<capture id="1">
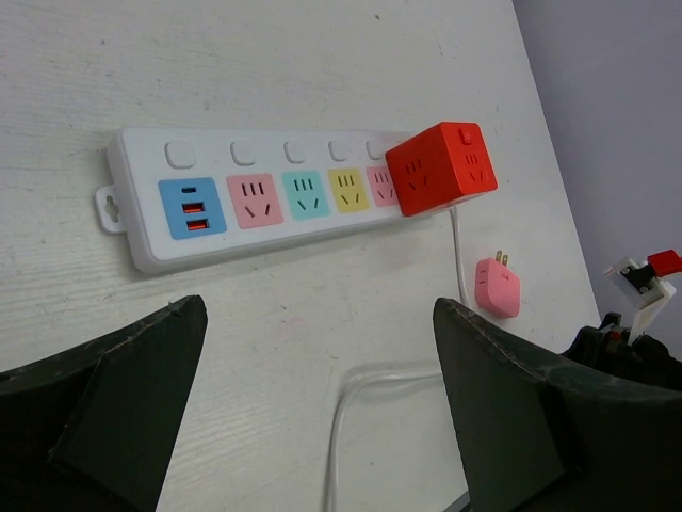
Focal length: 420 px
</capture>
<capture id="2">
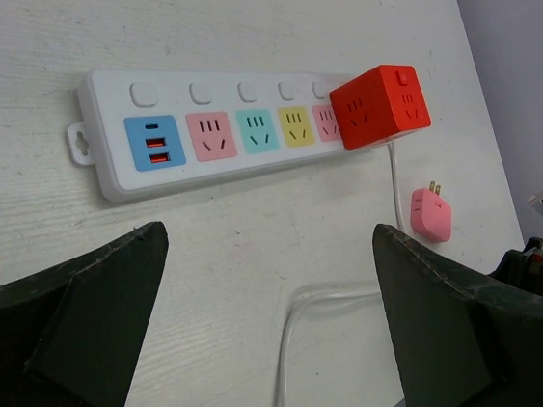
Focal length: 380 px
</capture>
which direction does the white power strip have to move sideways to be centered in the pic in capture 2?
Right.

